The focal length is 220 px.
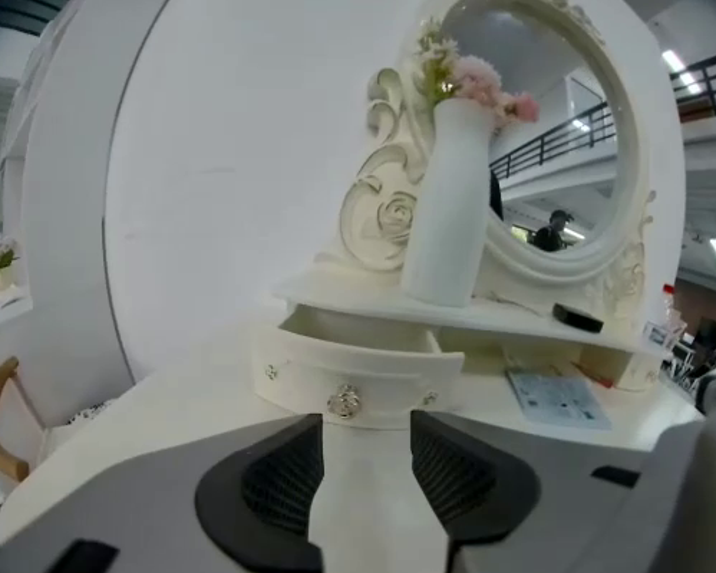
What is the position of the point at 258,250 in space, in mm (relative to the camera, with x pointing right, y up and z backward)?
(-165, 62, -348)

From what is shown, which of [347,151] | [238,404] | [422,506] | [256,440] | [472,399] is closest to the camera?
[256,440]

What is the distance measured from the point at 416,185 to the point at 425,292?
16.3cm

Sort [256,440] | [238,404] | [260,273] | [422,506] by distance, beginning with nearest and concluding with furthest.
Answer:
[256,440]
[422,506]
[238,404]
[260,273]

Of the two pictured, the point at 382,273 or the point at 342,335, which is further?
the point at 382,273

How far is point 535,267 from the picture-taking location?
10.89 inches

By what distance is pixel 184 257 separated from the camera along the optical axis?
37.6 centimetres

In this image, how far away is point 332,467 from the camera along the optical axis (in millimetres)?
119

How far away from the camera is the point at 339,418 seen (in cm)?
15.3

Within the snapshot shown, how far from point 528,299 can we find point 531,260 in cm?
6.6

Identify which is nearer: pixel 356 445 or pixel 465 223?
pixel 356 445

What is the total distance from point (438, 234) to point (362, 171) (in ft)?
0.506

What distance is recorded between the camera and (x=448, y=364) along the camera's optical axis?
5.75 inches

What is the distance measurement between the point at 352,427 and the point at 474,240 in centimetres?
21.9

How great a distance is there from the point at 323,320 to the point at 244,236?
0.239 m

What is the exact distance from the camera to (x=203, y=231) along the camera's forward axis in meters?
0.359

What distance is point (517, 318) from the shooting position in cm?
22.8

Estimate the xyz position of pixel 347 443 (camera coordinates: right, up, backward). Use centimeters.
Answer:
(-0.9, -11.9, -14.0)

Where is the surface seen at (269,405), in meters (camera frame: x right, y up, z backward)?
(-0.081, -0.104, -0.167)

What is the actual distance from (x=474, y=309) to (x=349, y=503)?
229 millimetres

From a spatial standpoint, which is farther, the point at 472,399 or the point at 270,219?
the point at 270,219

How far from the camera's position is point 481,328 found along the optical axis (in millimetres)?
197

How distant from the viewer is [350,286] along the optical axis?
0.846ft
